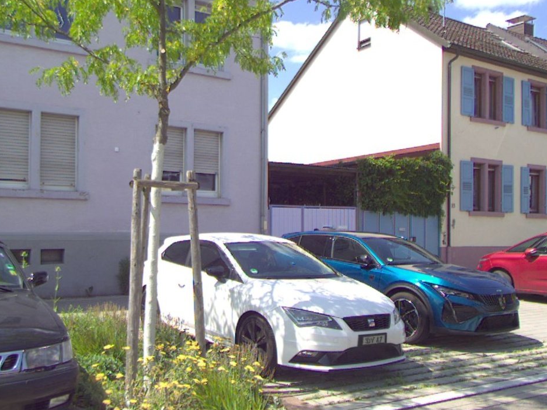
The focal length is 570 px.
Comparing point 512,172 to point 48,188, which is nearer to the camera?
point 48,188

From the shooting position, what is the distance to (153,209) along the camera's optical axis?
533 centimetres

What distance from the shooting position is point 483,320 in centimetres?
817

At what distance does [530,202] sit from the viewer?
22.3 metres

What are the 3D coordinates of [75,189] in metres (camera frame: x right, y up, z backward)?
(-4.07, 0.31, -11.39)

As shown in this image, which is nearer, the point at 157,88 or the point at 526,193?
the point at 157,88

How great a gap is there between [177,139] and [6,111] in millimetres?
3824

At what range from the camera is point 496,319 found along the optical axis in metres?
8.16

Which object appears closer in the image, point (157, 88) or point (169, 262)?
point (157, 88)

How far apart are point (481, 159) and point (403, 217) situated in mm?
4248

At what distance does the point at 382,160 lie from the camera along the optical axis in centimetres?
1683

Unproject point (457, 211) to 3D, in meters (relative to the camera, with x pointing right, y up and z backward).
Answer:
(5.79, -0.24, -19.32)

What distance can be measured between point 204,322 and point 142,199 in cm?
190

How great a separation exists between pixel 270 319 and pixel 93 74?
3.07 metres

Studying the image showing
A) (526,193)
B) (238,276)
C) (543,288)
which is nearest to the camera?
(238,276)

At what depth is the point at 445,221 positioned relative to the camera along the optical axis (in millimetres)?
18832

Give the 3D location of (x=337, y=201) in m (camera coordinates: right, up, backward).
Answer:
(1.77, 0.08, -16.80)

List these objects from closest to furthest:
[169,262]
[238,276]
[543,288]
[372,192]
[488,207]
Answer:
1. [238,276]
2. [169,262]
3. [543,288]
4. [372,192]
5. [488,207]

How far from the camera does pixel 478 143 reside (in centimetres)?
2000

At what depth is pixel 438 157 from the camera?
18.5 meters

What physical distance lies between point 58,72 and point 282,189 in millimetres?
13969

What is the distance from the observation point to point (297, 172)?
17.2 meters

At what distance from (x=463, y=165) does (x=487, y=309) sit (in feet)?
39.9
